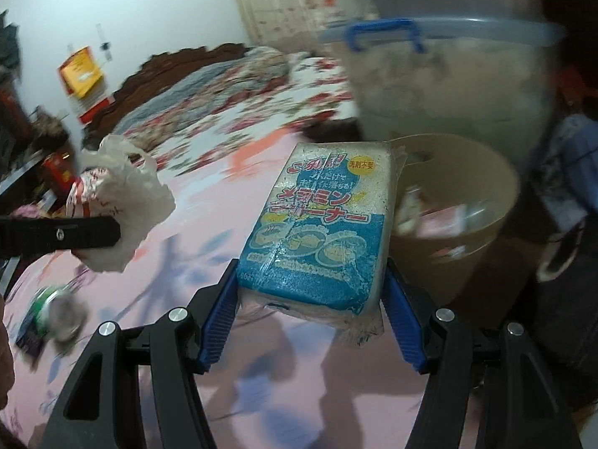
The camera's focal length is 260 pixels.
When the sponge pack and the bin are compared by distance to the camera, the closer is the sponge pack.
The sponge pack @ (x=319, y=236) and the bin @ (x=485, y=185) sit about 12 in from each other.
